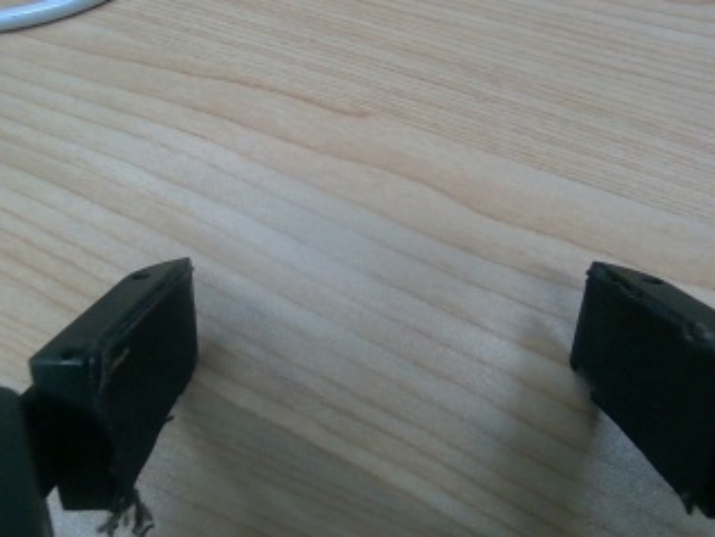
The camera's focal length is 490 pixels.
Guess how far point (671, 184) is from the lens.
approx. 13.1 centimeters
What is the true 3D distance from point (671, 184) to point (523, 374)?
approx. 7.0 centimeters
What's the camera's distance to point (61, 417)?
approx. 6.0 centimeters
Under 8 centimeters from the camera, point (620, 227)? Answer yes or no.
no
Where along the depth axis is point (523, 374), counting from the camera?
approx. 10.6 centimeters
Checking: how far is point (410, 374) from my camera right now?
approx. 10.5 centimeters
